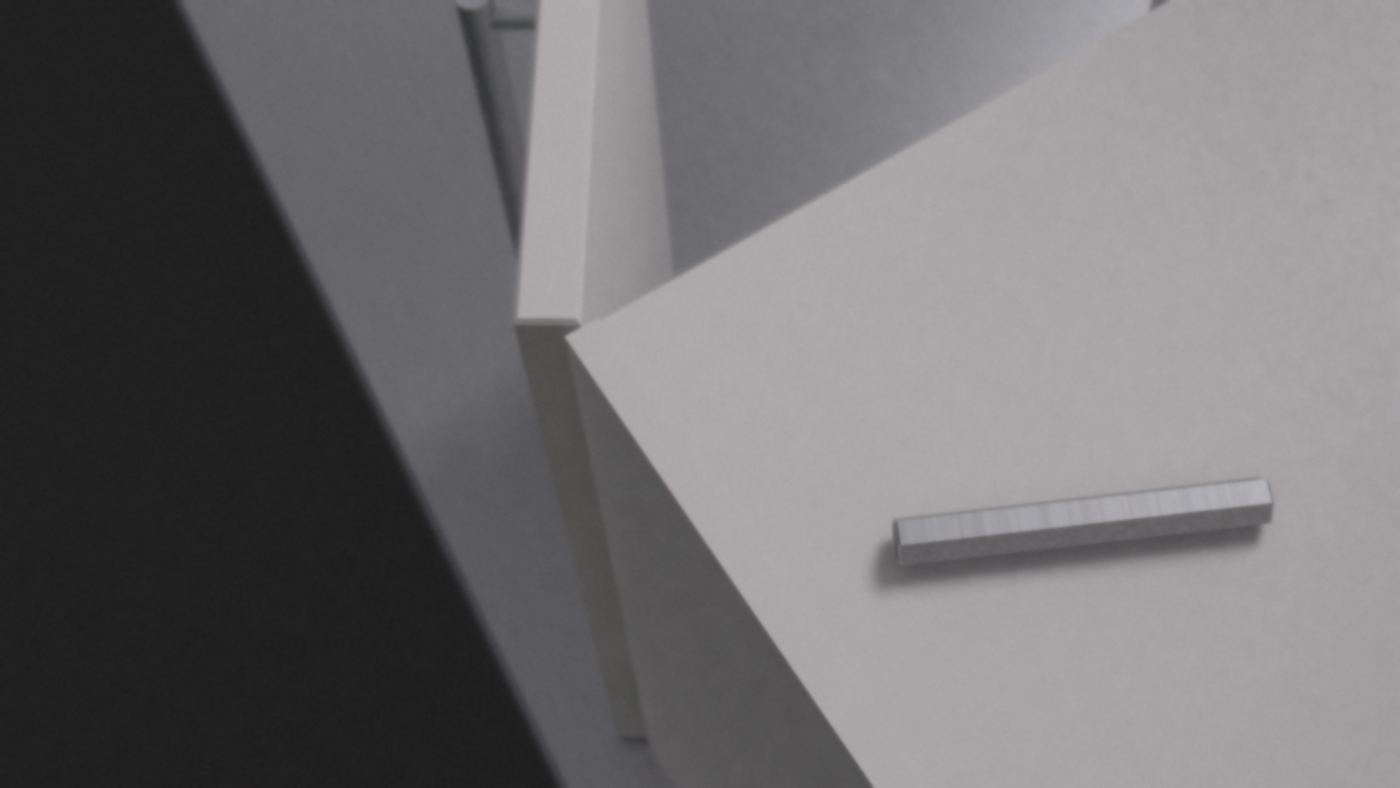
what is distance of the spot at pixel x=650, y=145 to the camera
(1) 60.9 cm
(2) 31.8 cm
1

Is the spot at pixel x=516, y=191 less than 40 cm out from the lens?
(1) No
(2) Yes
1

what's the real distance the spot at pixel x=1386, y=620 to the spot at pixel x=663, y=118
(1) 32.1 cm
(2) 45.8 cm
2

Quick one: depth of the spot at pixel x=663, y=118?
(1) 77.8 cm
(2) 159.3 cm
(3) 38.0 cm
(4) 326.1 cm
1

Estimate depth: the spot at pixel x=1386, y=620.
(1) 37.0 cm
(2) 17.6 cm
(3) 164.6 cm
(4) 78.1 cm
1

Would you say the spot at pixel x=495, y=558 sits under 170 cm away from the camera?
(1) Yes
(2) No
1

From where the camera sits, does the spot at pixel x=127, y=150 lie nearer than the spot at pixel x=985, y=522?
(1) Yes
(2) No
2

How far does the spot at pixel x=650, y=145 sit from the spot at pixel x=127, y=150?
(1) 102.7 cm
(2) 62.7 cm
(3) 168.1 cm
1

